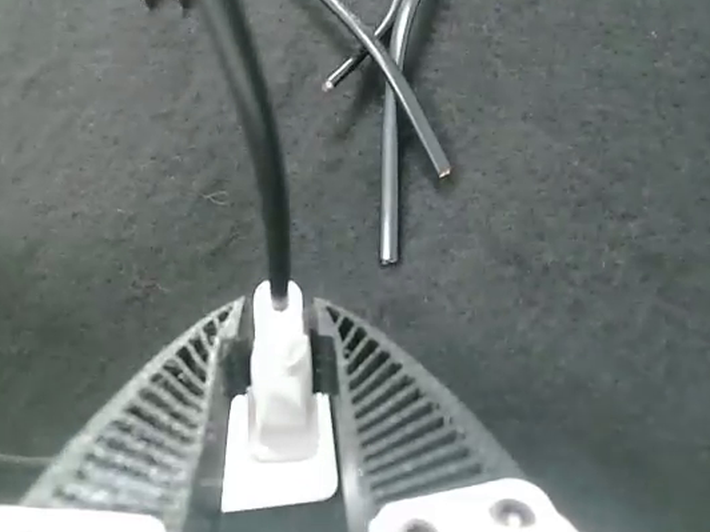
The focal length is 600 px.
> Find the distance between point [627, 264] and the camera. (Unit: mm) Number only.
157
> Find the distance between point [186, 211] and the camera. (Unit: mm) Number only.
176
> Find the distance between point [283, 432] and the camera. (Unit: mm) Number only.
126
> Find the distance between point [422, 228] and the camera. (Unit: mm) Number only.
166
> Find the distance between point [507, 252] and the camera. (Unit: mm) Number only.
161
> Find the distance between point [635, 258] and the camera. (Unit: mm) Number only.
157
